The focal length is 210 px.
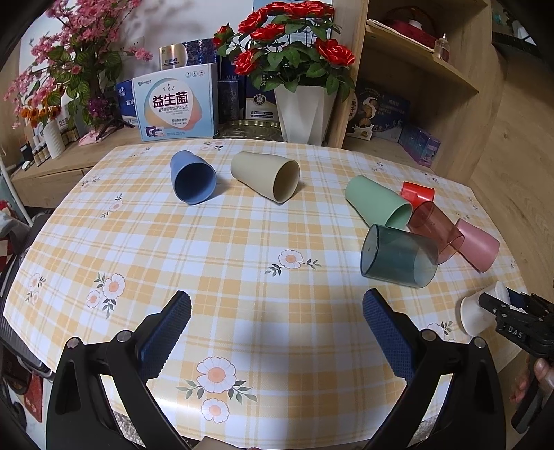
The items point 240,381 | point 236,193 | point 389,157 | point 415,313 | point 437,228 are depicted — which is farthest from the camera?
point 389,157

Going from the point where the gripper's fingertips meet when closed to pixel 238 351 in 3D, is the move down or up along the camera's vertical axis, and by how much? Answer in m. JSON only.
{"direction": "down", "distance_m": 0.084}

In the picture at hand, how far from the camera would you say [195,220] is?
11.83 inches

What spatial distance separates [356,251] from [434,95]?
30.05 inches

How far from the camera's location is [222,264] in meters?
0.25

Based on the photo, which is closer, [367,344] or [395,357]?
[395,357]

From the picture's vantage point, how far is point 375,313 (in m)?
0.09

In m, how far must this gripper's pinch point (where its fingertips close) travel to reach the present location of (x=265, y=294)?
0.11

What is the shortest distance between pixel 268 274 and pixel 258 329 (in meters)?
0.07

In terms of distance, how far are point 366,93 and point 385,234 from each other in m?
0.59

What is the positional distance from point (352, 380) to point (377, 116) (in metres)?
0.84

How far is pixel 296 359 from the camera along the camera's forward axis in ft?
0.60

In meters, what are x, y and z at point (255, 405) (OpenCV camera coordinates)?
(-0.019, 0.161, 0.145)

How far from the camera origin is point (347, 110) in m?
0.43

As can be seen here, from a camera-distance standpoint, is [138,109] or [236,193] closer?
[236,193]

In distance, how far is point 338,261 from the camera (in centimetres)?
27.1

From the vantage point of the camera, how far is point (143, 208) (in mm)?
312

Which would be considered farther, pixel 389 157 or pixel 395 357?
pixel 389 157

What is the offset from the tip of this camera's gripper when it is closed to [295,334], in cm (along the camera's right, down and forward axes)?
(2.1, 7.3, 7.0)

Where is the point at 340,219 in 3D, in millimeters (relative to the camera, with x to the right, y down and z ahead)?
(103, -17, 329)

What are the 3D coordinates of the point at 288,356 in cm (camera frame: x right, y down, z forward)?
(1.3, 12.4, 18.3)

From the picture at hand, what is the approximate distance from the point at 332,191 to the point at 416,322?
0.867 feet

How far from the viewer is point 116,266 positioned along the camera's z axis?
8.99 inches

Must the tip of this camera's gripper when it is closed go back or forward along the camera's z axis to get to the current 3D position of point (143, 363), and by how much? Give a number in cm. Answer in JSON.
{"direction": "back", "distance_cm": 7.5}

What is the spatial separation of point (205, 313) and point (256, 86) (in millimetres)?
467

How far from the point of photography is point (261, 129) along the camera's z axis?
0.65 metres

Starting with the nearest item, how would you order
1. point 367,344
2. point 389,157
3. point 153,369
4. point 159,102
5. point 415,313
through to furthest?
point 153,369 < point 367,344 < point 415,313 < point 159,102 < point 389,157
